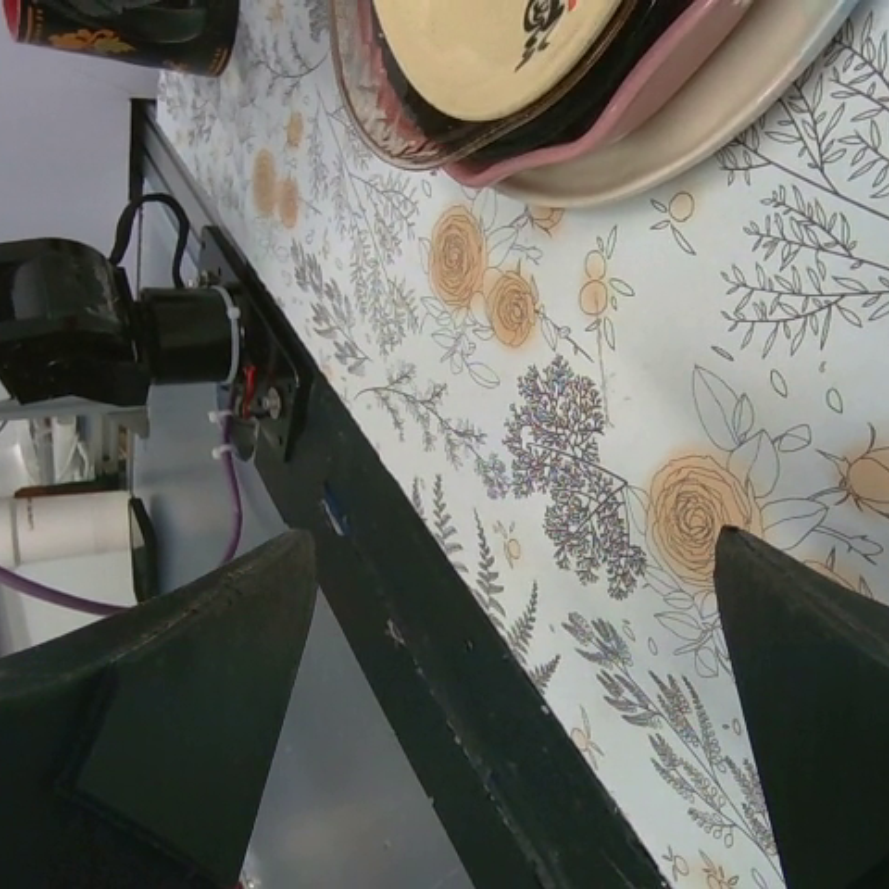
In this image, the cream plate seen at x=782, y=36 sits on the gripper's right.
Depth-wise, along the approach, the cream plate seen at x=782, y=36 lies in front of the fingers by 9 centimeters.
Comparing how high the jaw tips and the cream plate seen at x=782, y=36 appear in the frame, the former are lower.
